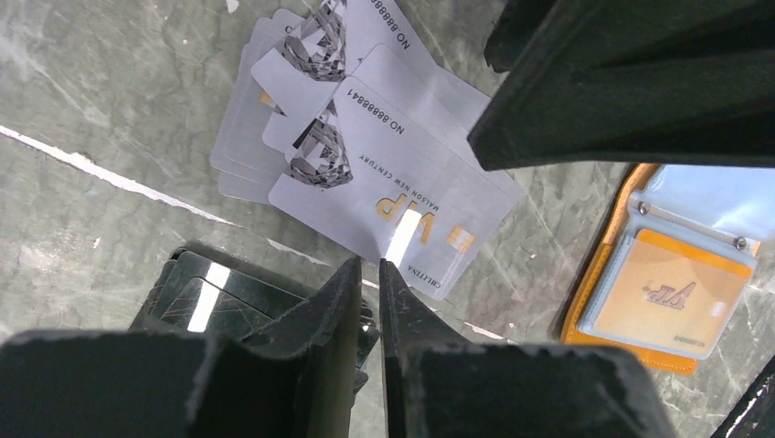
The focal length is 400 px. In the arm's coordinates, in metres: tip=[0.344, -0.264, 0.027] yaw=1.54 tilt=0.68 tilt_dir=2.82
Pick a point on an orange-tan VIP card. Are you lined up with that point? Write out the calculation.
Orange-tan VIP card: at (679, 285)
Going straight down, the gripper lands at: (365, 258)
Offset right in the image ~ 0.160 m
Offset up in the image ~ -0.023 m
Image right, in the arm's axes = (cos(yaw), sin(yaw)) = (cos(1.54), sin(1.54)) = (0.031, 1.000)
Image up, in the arm's axes = (-sin(yaw), cos(yaw)) = (-1.000, 0.031)
Move = offset right * image right + offset up * image up = 0.160 * (0.031, 1.000) + (-0.023) * (-1.000, 0.031) = (0.028, 0.159) m
Target = tip + move = (0.344, -0.264) + (0.028, 0.159) = (0.372, -0.105) m
Distance to move = sqrt(0.028**2 + 0.159**2) = 0.161 m
Lined up (within 0.02 m)? 0.161 >= 0.02, so no
